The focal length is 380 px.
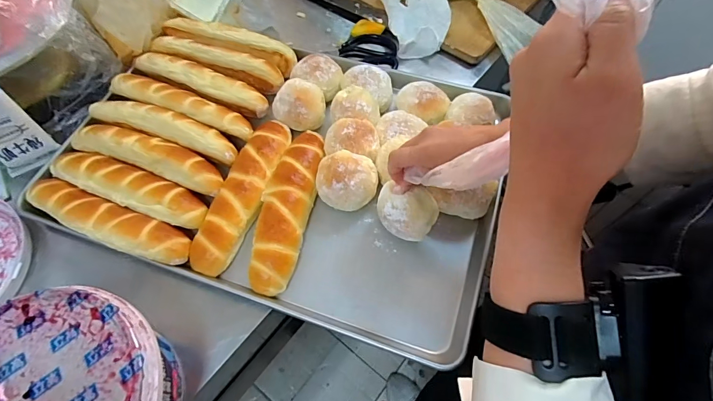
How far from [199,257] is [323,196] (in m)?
0.17

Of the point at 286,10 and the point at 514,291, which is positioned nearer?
the point at 514,291

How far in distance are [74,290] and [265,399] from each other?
0.87m

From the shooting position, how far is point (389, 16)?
0.66m

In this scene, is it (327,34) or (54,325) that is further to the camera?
(327,34)

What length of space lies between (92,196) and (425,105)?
45.6 cm

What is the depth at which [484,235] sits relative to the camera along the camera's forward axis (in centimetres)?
48.6

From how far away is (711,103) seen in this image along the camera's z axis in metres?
0.29

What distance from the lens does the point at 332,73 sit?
58.7cm

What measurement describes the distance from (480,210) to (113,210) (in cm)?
44.9

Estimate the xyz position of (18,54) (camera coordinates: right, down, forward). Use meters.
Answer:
(-0.438, -0.189, 0.499)

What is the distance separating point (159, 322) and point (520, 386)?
453mm

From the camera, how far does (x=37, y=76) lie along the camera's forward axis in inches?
21.76

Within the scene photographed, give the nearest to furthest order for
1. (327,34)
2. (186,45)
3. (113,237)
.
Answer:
(113,237), (186,45), (327,34)

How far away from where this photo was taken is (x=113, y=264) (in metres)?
0.49

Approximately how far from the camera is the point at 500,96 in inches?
22.59

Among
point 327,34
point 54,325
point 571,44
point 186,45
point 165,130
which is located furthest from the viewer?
point 327,34

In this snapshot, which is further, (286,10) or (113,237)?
(286,10)

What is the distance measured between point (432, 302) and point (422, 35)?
0.43m

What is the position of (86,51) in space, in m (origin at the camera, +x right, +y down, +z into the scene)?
(-0.374, -0.206, 0.531)

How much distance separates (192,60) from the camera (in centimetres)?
59.2

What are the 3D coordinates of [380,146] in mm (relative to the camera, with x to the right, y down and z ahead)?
(32, -74, 523)

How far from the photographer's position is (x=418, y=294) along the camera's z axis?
0.47 m
